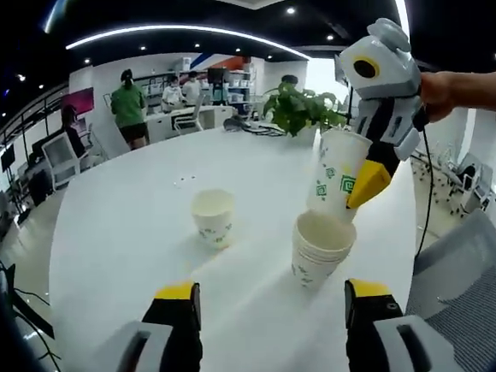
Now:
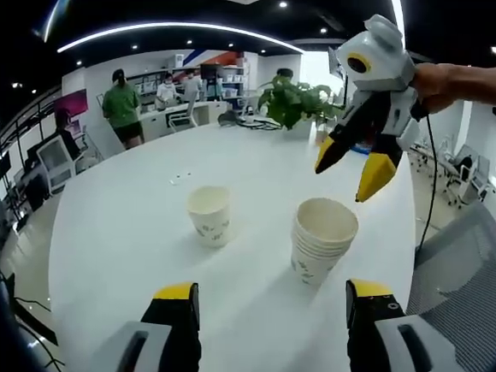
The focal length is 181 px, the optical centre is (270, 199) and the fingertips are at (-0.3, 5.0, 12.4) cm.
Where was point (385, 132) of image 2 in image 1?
[383, 140]
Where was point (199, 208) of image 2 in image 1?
[203, 211]
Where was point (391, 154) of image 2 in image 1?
[387, 163]
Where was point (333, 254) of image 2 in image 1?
[333, 259]
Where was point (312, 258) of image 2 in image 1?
[312, 263]
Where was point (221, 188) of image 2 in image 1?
[225, 192]
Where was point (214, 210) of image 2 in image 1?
[217, 213]
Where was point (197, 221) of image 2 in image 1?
[200, 224]
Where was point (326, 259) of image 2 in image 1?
[325, 264]
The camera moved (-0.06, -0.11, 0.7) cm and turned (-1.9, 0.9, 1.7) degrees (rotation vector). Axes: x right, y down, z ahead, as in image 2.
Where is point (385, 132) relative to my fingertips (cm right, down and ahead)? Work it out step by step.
Same point in image 1: (383, 140)
Lens distortion: too large to triangulate
Estimated depth ≈ 14.1 cm
Right of the camera ≈ 11.1 cm
Down from the camera ≈ -6.6 cm
Offset = (right, down, depth) - fingertips = (11.1, -6.6, 14.1) - (-0.3, 5.0, 12.4) = (11.4, -11.6, 1.7) cm
Would closing now pinch that exact spot? no
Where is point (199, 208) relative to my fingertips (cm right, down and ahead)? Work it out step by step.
Same point in image 1: (203, 211)
Lens distortion: small
Without the rotation = (203, 211) rotated by (1.9, -0.9, -1.7) degrees = (200, 207)
Shift in x = 200 - 199 = 1 px, too small to triangulate
Estimated depth ≈ 24.4 cm
Right of the camera ≈ -10.1 cm
Down from the camera ≈ 1.2 cm
Offset = (right, down, depth) - fingertips = (-10.1, 1.2, 24.4) - (-0.3, 5.0, 12.4) = (-9.8, -3.8, 12.0) cm
Would closing now pinch that exact spot? no
